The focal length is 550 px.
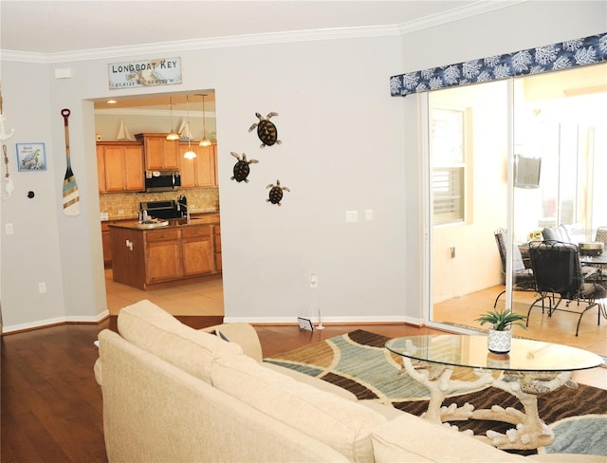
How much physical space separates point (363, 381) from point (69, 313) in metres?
3.67

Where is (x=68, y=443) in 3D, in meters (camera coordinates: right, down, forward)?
(-1.40, 1.27, 3.31)

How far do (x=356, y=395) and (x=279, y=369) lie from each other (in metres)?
0.98

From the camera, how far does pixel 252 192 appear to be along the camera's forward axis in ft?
18.6

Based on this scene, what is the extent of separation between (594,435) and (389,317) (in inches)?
103

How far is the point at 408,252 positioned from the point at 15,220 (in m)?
4.08

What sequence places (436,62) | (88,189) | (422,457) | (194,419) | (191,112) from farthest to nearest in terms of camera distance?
(191,112)
(88,189)
(436,62)
(194,419)
(422,457)

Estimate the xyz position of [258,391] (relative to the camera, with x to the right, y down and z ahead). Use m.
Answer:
(-0.15, 0.53, 1.83)

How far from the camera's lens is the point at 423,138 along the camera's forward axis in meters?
5.41

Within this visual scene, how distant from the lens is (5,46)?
5.49 m

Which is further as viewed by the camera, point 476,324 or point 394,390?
point 476,324

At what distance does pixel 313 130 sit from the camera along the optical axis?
5.55 m

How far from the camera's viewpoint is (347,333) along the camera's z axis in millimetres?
5332

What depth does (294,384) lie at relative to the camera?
1.83 metres

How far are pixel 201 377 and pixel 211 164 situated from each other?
9030 millimetres

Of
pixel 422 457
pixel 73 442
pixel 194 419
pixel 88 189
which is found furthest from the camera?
pixel 88 189

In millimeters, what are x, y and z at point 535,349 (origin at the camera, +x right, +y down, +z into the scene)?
(1384, 705, 3303)

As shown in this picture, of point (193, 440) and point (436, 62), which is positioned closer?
point (193, 440)

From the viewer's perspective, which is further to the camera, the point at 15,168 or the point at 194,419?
the point at 15,168

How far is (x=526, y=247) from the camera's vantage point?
4879 millimetres

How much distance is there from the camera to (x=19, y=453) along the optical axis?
3.21 meters

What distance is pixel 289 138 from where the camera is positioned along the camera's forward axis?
5.59 metres

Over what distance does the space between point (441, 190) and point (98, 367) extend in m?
3.88
